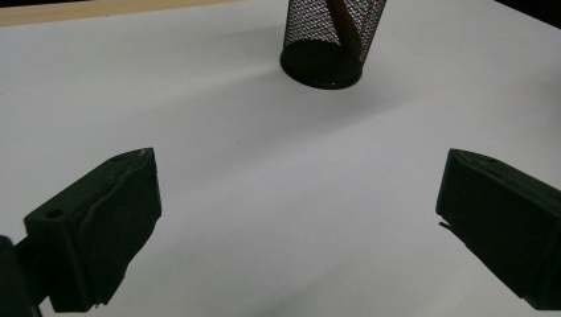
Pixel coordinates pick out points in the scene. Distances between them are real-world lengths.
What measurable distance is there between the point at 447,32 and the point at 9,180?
478 mm

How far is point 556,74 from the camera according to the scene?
1.121 feet

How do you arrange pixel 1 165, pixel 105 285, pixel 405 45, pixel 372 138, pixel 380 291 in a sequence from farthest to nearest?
pixel 405 45 > pixel 372 138 > pixel 1 165 > pixel 380 291 > pixel 105 285

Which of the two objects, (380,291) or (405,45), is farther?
(405,45)

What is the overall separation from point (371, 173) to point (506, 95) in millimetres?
209

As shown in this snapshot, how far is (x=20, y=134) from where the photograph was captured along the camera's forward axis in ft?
0.621

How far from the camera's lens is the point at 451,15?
43.1cm

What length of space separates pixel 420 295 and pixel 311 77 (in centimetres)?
18.8

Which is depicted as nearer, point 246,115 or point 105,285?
point 105,285

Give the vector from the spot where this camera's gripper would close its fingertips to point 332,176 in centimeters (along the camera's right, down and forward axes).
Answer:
(2.6, 1.0, 8.6)

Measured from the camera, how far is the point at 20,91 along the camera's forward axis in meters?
0.216

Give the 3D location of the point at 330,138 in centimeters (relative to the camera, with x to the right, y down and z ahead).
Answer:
(3.9, -1.6, 22.3)

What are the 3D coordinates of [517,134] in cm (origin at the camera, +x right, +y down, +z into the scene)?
(21.3, -2.2, 25.4)

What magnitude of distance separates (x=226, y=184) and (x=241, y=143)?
0.124 ft

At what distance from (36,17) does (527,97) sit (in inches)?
21.43

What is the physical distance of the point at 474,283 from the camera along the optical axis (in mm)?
159

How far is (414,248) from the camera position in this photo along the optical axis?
168mm

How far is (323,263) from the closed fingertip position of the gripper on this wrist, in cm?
7.3

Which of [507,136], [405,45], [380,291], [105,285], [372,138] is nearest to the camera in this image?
[105,285]

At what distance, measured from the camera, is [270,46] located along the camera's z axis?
30.5 centimetres

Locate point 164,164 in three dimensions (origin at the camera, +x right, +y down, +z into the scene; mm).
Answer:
(-76, 4, 188)

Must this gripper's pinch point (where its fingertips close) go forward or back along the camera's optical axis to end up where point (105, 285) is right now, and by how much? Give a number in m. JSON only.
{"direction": "back", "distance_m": 0.048}

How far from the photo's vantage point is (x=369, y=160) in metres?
0.212

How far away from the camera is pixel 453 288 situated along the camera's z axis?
0.155 m

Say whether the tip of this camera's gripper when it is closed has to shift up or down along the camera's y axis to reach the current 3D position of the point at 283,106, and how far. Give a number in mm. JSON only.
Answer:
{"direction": "up", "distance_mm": 46}

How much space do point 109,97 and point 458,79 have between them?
33.6 centimetres

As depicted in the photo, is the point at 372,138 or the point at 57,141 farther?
the point at 372,138
